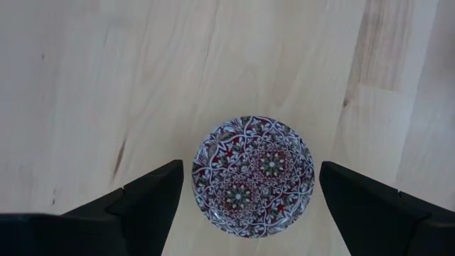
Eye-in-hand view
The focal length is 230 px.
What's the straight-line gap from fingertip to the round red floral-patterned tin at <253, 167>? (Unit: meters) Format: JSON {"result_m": 0.003}
